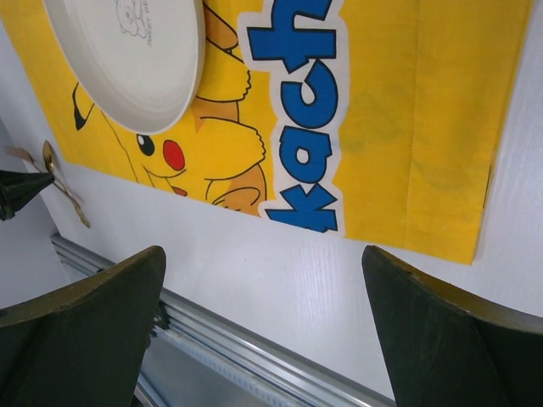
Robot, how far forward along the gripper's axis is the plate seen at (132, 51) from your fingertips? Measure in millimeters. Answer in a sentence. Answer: The forward distance from the fingertips along the approach axis to the plate seen at (132, 51) is 226 millimeters.
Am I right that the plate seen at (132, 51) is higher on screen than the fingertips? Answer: Yes.
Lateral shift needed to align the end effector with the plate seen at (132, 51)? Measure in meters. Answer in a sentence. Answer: Relative to the jaws, the side-to-side position of the plate seen at (132, 51) is 0.124 meters to the left.
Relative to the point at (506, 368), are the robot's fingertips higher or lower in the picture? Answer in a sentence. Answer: In the picture, the robot's fingertips appear higher than the point at (506, 368).
